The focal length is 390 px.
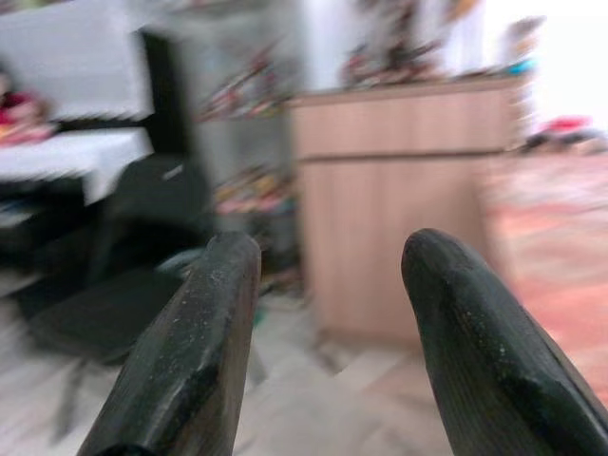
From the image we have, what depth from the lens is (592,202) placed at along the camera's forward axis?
55.0 centimetres

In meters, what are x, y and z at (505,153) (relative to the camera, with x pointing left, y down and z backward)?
(-0.485, -0.179, -0.921)

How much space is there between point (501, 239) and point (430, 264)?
0.429m

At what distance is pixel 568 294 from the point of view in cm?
33.2

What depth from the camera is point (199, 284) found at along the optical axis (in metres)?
0.071

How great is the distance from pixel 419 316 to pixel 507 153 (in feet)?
3.167

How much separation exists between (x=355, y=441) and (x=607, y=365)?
0.867 meters

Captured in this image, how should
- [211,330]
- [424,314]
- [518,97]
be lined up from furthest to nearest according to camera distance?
[518,97] → [424,314] → [211,330]

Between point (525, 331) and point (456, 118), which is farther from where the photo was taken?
point (456, 118)

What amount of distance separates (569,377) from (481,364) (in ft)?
0.040

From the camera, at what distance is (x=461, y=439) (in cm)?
7.1

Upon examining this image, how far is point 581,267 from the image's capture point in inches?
14.78

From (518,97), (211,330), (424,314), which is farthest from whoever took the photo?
(518,97)

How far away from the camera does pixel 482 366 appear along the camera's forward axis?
0.205 feet

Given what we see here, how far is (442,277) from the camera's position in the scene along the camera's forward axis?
8.0 cm

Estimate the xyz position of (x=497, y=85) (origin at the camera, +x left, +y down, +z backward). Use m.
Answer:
(-0.445, -0.328, -0.881)

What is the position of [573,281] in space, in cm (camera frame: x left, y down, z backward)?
(-24.9, 5.0, -35.2)

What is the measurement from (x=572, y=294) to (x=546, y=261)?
6.7cm

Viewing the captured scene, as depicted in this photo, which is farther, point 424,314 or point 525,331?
point 424,314

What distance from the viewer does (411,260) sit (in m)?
0.102

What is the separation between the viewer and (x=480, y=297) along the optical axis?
2.73 inches

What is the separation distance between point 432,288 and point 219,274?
4.7 centimetres

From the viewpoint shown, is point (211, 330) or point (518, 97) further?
point (518, 97)
